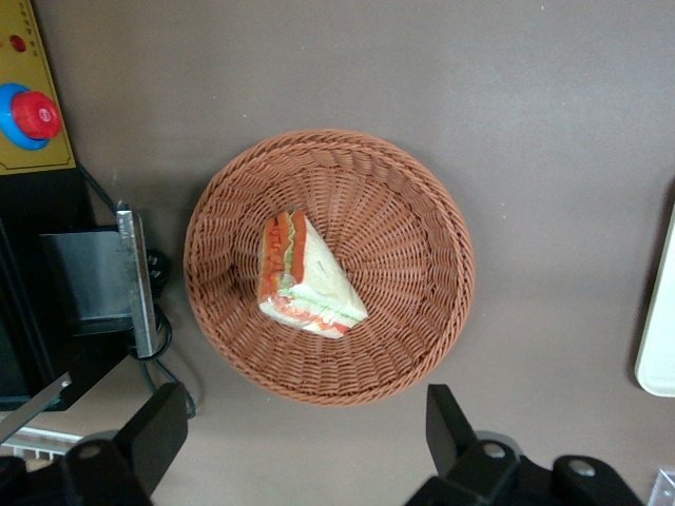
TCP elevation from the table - 0.300 m
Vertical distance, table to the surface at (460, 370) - 0.000 m
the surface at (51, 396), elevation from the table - 0.134 m
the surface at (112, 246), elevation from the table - 0.059 m
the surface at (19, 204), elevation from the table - 0.099 m
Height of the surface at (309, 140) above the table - 0.053 m
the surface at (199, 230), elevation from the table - 0.055 m
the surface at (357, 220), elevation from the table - 0.017 m
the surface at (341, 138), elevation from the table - 0.056 m
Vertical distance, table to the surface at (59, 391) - 0.125 m
